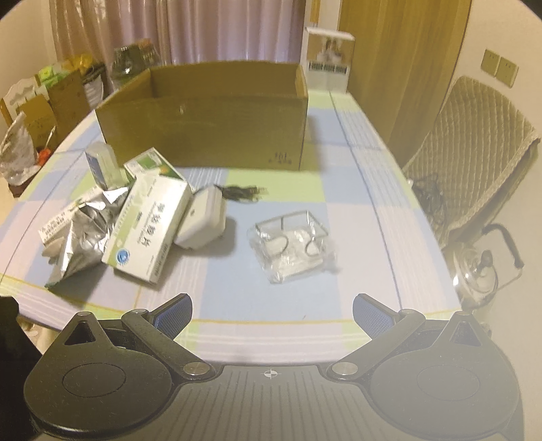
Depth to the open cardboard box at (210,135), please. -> about 13.2 inches
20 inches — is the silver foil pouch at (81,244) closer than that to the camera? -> yes
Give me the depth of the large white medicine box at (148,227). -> about 10.6 inches
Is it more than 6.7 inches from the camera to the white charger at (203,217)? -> yes
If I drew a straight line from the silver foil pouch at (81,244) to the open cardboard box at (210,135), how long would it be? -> about 8.8 inches
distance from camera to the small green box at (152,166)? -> about 13.1 inches
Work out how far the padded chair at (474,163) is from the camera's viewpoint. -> about 23.8 inches
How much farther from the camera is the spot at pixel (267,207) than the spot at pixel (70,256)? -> about 3.8 inches
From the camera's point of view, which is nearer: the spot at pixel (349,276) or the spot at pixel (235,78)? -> the spot at pixel (349,276)
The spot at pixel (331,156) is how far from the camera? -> about 16.2 inches
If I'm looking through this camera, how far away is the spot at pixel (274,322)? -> about 9.8 inches
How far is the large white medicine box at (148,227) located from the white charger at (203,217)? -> about 2.6 inches
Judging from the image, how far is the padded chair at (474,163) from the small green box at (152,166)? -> about 36.2 inches
